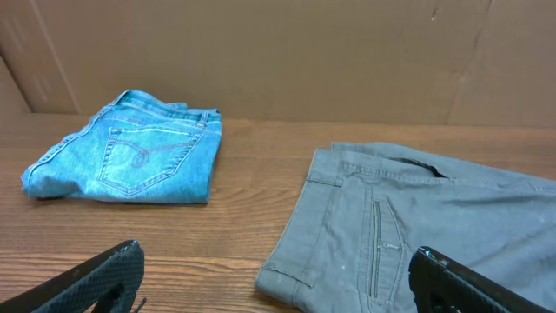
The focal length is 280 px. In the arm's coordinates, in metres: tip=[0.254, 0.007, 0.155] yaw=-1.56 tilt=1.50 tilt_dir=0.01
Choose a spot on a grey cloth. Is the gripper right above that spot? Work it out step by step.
Grey cloth: at (394, 198)
Going straight down, the gripper lands: below the image
Gap right in the image ~ 0.158 m
Gap up in the image ~ 0.229 m
Image right, in the arm's axes = (cos(yaw), sin(yaw)) = (cos(-1.56), sin(-1.56)) = (0.011, -1.000)
Image up, in the arm's axes = (-sin(yaw), cos(yaw)) = (1.000, 0.011)
Move = gap right * image right + gap up * image up = 0.158 * (0.011, -1.000) + 0.229 * (1.000, 0.011) = (0.231, -0.155) m
Goal = tip + move = (0.254, 0.007) + (0.231, -0.155) = (0.485, -0.148) m
Length of the move = sqrt(0.231**2 + (-0.155)**2) = 0.278 m
Lined up (within 0.02 m)? 0.278 >= 0.02, so no
